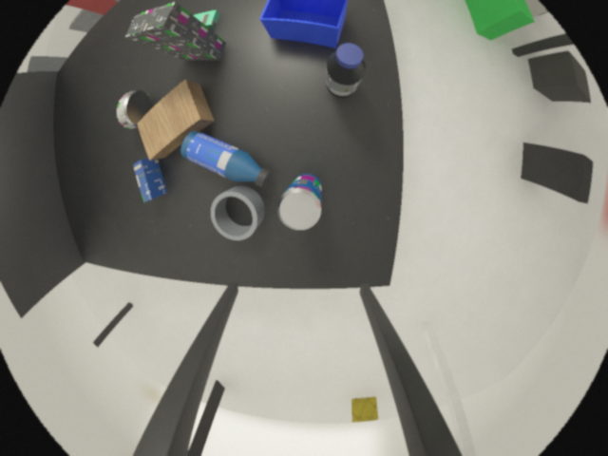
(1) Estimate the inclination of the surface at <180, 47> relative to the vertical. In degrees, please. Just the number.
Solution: 0
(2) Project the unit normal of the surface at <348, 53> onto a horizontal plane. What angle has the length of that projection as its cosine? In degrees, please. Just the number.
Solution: 90
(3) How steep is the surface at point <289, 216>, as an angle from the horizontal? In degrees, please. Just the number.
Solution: 0
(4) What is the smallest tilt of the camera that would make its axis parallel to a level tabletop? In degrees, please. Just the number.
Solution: 66
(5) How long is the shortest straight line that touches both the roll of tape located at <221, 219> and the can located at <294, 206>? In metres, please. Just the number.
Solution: 0.062
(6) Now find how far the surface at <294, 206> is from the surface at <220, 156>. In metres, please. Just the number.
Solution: 0.168
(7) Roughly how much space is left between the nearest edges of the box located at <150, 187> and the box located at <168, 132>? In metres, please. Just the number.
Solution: 0.022
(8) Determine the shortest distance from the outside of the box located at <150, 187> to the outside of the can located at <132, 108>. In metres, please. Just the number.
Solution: 0.077
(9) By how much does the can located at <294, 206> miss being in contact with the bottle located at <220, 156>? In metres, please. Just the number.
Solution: 0.043
